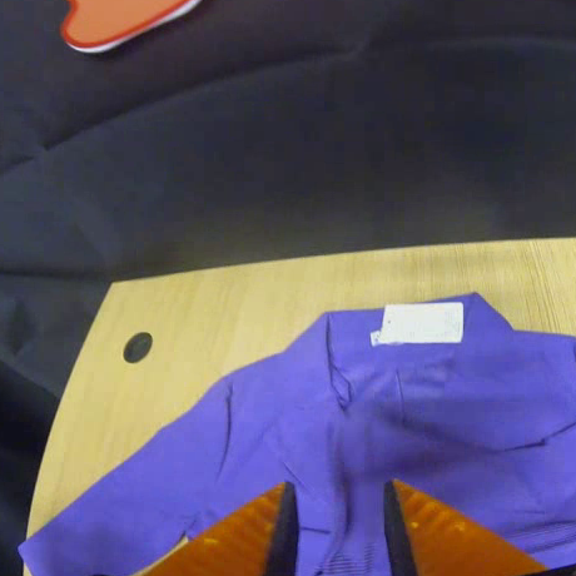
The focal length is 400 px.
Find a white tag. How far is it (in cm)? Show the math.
Location: (418, 323)
Endpoints: (380, 324), (463, 322)
Apparent size = sqrt((463 - 380)^2 + (324 - 322)^2) = 83 px
Real size ≈ 8.9 cm
Distance = focal length * real size / apparent size = 400 * 8.9 / 83 = 42.9 cm
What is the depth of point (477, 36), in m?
0.18
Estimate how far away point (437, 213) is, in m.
0.40
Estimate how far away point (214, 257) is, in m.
0.52
